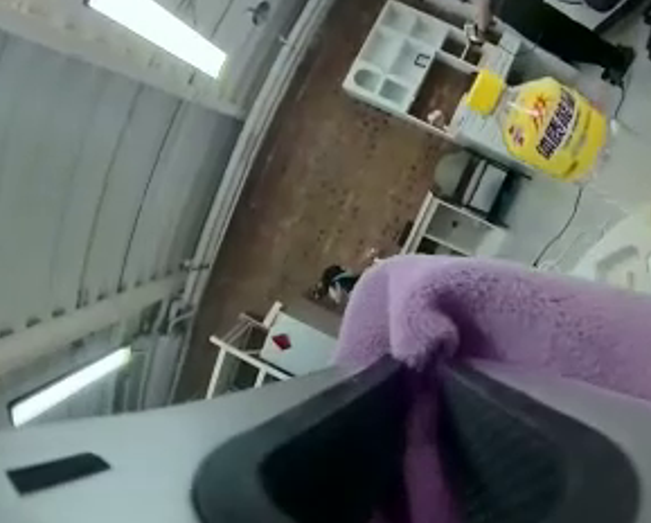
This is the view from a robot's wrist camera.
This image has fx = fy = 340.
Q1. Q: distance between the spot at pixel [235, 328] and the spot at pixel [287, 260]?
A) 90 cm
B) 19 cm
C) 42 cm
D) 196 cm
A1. A) 90 cm

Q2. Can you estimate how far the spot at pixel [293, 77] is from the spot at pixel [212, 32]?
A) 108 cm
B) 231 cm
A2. A) 108 cm

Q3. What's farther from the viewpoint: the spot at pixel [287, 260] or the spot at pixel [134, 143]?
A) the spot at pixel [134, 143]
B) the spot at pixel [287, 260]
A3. B) the spot at pixel [287, 260]

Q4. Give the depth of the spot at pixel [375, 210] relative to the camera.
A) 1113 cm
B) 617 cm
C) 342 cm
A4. C) 342 cm

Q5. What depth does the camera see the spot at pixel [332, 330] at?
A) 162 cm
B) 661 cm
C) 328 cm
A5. C) 328 cm

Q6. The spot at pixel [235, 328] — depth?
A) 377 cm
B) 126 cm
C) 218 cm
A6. A) 377 cm

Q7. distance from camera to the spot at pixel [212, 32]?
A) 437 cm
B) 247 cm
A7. B) 247 cm

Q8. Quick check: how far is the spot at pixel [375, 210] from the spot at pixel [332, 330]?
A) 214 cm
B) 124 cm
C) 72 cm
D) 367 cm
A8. B) 124 cm

